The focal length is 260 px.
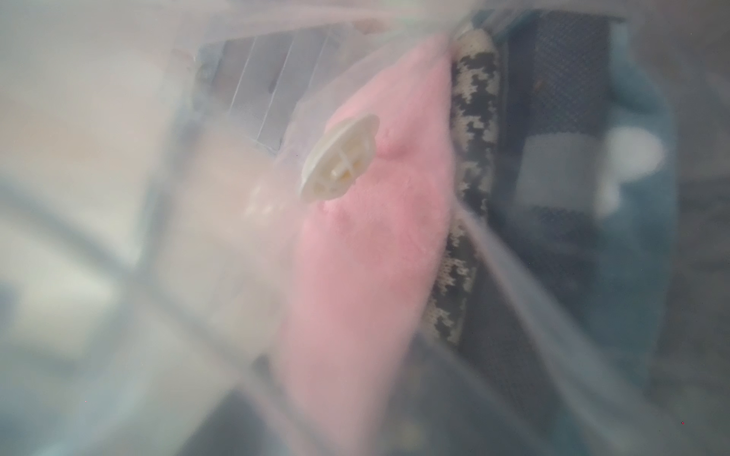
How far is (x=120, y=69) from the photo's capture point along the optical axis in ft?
1.839

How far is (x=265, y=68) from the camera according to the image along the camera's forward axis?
1.862 ft

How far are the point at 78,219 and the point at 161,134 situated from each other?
9.96 inches

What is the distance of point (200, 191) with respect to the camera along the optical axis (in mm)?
624

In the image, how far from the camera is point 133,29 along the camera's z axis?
55.9 centimetres

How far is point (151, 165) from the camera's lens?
592mm

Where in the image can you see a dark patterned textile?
[473,98]

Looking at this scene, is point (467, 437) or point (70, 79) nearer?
point (467, 437)

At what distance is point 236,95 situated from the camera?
0.558m

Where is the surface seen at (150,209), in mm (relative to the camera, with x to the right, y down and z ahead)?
(-467, -34, 598)

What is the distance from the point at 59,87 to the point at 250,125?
40.0 centimetres

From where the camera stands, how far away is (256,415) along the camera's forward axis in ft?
0.243

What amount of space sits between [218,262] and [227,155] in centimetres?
25.2

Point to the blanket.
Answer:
(375,257)

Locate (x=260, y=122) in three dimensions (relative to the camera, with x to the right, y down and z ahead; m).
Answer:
(-0.202, -0.216, 0.575)

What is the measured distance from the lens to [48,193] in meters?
0.555

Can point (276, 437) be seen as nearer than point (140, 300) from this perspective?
Yes

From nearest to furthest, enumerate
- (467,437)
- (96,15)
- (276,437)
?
(467,437) → (276,437) → (96,15)

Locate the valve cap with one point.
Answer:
(339, 157)

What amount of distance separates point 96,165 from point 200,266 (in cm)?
30.0
